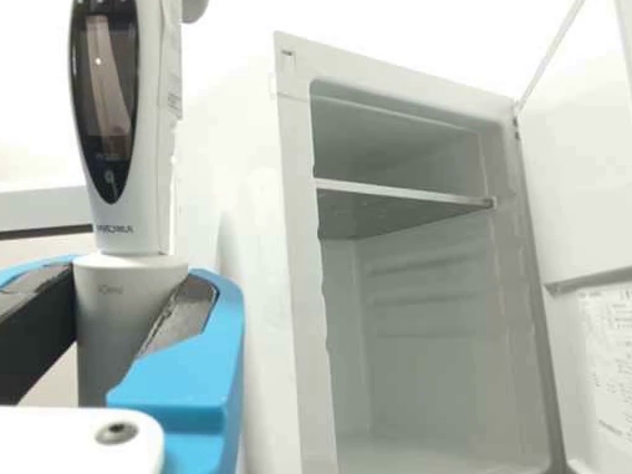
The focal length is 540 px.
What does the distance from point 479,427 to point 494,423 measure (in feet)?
0.069

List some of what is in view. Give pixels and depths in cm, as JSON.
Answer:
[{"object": "pipette", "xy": [139, 87], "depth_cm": 11.9}]

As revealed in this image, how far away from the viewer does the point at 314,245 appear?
0.433 meters

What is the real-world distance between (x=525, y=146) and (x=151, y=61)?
54.9cm

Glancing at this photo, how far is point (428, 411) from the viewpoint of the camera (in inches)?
27.44

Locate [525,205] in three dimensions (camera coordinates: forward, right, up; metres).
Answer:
(0.609, 0.229, 0.034)

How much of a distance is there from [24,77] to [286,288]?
1.115 meters

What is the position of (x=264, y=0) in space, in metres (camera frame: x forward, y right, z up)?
(1.038, -0.099, 0.453)

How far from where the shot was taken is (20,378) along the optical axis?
103 mm

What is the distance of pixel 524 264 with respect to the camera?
0.605 metres

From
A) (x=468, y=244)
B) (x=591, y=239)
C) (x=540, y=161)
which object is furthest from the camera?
(x=468, y=244)

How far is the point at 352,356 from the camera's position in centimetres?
78.5

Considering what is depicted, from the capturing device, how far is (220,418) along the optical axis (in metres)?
0.076

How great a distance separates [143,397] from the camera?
7.6 centimetres

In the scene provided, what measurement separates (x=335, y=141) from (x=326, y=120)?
6.7 centimetres

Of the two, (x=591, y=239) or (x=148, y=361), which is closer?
(x=148, y=361)

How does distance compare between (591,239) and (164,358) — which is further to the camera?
(591,239)

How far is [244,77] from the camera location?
1.554 feet
